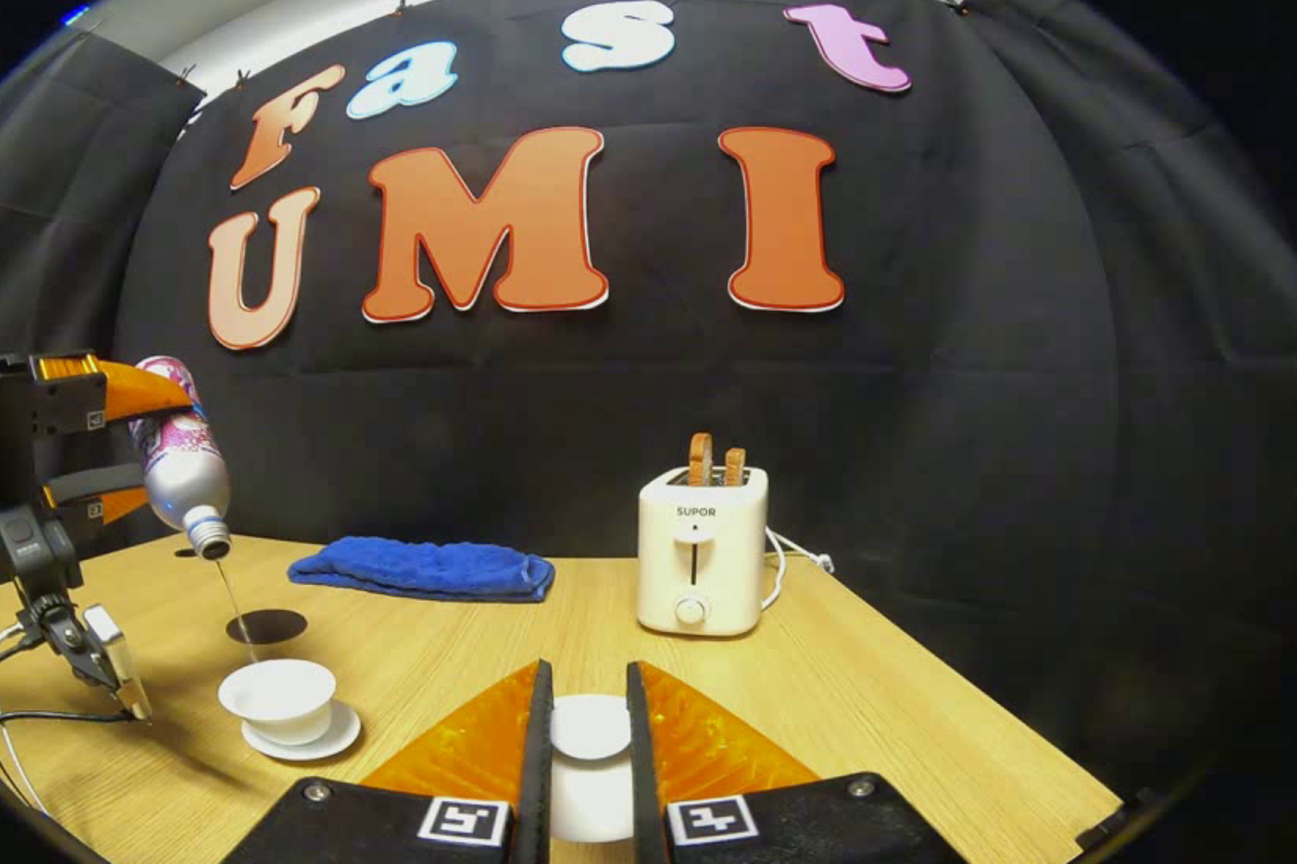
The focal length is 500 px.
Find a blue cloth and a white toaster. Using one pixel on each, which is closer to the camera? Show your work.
Blue cloth: at (463, 571), depth ~ 62.7 cm
White toaster: at (700, 543), depth ~ 44.3 cm
Compare the depths: 44.3 < 62.7
Answer: white toaster
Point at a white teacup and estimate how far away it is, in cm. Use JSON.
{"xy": [275, 692], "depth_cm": 25.3}
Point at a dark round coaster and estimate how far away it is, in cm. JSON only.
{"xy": [268, 626], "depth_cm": 45.3}
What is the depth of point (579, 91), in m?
0.59
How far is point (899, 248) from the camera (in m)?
0.52
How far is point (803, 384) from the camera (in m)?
0.61
